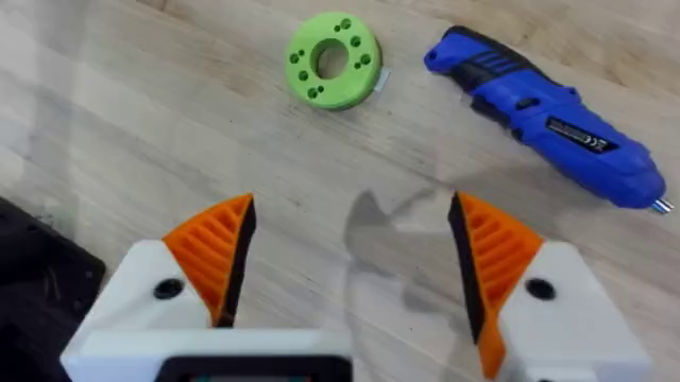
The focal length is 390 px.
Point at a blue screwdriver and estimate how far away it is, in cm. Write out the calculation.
Pixel: (547, 118)
Opposite edges: (535, 150), (576, 92)
Size in the image = √((576 − 535)² + (150 − 92)²) = 71 px
Actual size ≈ 5.4 cm
Depth = focal length × actual size ÷ size in the image = 390 × 5.4 ÷ 71 = 29.7 cm
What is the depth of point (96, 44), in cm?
44.8
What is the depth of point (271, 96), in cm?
39.3
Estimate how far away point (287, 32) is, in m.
0.388
